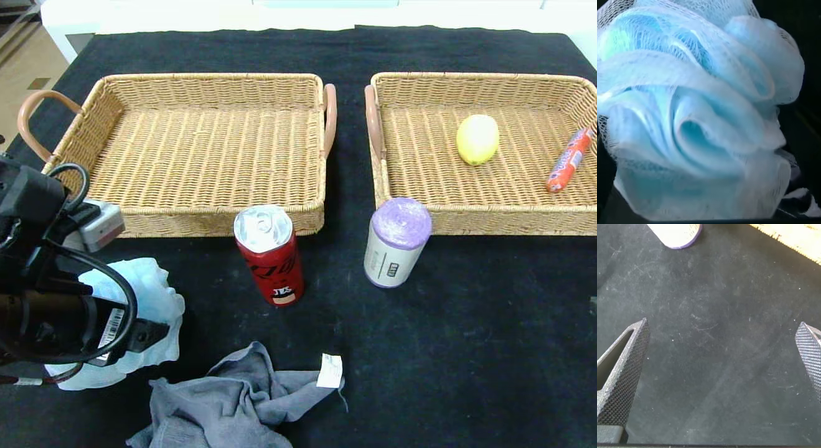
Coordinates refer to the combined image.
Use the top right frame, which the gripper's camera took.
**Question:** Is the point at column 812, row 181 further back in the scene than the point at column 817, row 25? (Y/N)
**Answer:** N

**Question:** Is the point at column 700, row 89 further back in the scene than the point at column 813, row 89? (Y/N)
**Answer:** N

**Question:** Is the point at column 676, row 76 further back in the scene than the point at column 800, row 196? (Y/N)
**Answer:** N

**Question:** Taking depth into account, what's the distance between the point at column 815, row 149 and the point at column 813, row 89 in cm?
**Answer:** 8.9 cm

